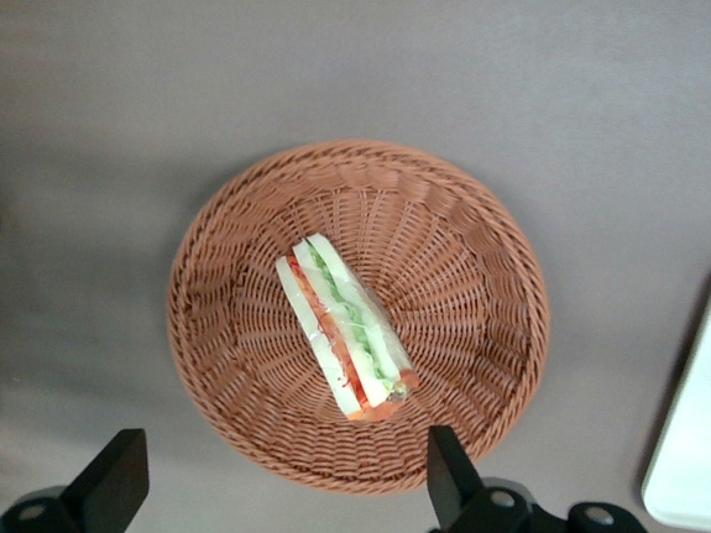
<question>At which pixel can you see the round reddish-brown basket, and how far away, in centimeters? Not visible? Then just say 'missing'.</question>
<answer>x=470, y=244, 38.2 cm</answer>
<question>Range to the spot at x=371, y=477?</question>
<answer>about 40.8 cm</answer>
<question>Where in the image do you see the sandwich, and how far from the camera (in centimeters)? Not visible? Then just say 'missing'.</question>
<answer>x=341, y=325, 32.5 cm</answer>
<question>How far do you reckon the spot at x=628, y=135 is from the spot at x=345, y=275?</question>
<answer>about 23.7 cm</answer>
